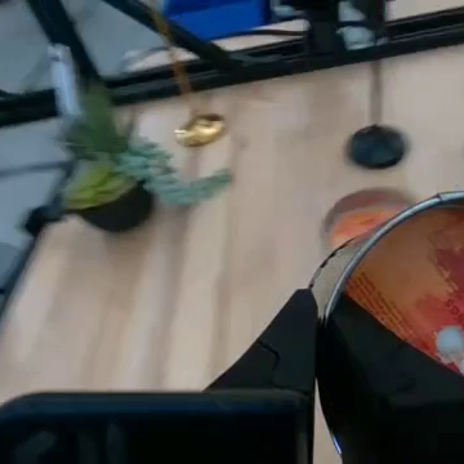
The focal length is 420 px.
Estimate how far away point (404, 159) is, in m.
0.470
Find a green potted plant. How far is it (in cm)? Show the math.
Location: (124, 169)
Edge pixels: (97, 226), (152, 143)
Size in the image = √((152 - 97)² + (226 - 143)²) = 100 px
True size ≈ 11.0 cm
Depth = focal length · true size / size in the image = 420 · 11.0 / 100 = 46.2 cm
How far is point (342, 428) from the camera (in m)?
0.081
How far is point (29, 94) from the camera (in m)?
0.724
